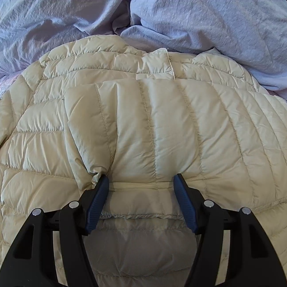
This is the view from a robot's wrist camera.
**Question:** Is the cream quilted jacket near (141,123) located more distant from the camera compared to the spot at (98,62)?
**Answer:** No.

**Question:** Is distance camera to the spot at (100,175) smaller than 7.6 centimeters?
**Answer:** No.

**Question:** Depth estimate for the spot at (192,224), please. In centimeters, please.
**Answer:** Around 6.8 centimeters.

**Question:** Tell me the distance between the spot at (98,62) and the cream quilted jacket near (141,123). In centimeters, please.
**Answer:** Around 13.8 centimeters.

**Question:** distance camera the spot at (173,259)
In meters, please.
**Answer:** Around 0.085 meters.

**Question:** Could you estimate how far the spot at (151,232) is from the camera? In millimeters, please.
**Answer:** Around 99 millimeters.

